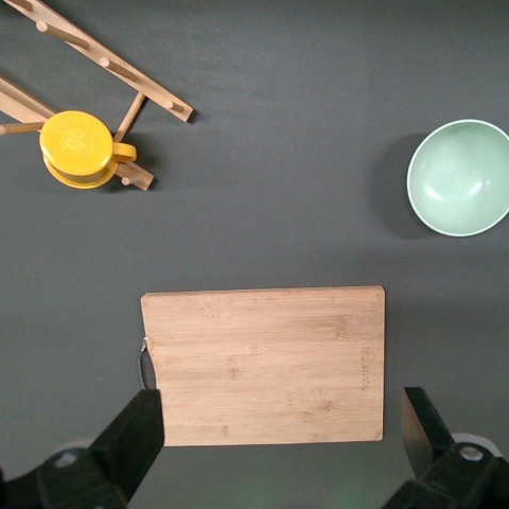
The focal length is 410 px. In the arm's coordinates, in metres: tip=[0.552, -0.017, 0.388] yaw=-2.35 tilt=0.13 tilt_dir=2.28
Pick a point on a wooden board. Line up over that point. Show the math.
Wooden board: pixel (258, 366)
Spot straight below the gripper: (304, 241)
Offset right in the picture ≈ -0.069 m
Offset up in the picture ≈ -0.176 m
Picture right, in the arm's axes = (cos(yaw), sin(yaw)) = (cos(-2.35), sin(-2.35)) = (-0.703, -0.711)
Picture up, in the arm's axes = (-sin(yaw), cos(yaw)) = (0.711, -0.703)
Move = offset right * picture right + offset up * picture up = -0.069 * (-0.703, -0.711) + (-0.176) * (0.711, -0.703) = (-0.077, 0.173) m
Target = tip + move = (0.552, -0.017) + (-0.077, 0.173) = (0.475, 0.156) m
Distance to move = sqrt((-0.077)^2 + 0.173^2) = 0.189 m
Lined up before the move (within 0.02 m)? 0.189 >= 0.02, so no
